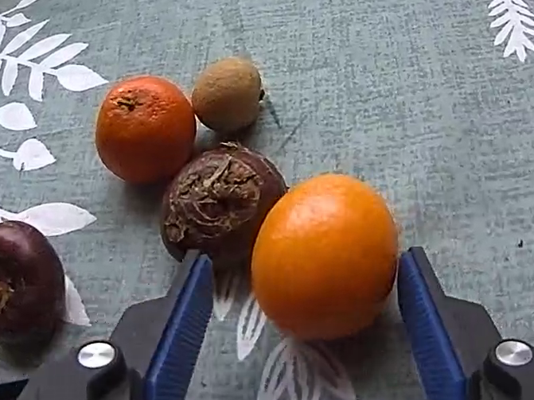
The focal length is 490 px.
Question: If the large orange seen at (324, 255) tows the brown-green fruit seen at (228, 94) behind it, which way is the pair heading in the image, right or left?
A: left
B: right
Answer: B

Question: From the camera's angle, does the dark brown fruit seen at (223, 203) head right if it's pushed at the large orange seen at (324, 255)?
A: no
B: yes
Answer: B

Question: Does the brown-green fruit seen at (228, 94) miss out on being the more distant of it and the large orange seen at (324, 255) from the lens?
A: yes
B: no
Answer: B

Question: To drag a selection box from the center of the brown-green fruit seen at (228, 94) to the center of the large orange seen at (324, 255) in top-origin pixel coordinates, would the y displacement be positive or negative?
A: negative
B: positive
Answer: B

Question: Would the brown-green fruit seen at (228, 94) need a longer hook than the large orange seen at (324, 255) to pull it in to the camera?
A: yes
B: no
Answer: A

